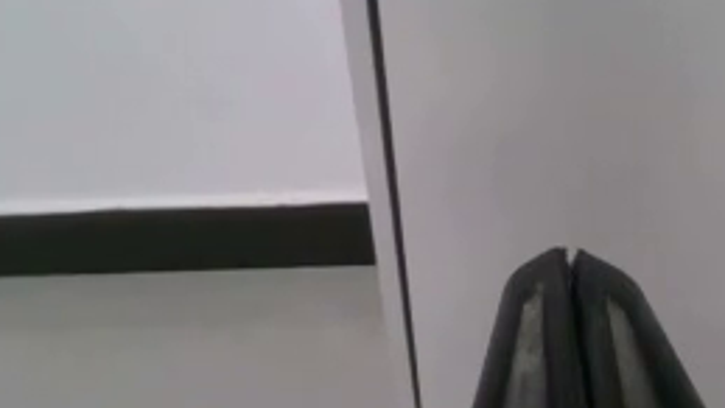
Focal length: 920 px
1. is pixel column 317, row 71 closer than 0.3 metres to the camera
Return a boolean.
False
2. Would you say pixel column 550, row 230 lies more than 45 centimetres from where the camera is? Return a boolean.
False
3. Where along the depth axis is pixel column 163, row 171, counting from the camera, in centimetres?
Approx. 62.3 centimetres.
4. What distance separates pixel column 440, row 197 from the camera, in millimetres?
Approx. 318 millimetres.
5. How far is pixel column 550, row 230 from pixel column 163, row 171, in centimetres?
Approx. 35.3 centimetres.
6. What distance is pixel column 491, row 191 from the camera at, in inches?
Approx. 12.4 inches.
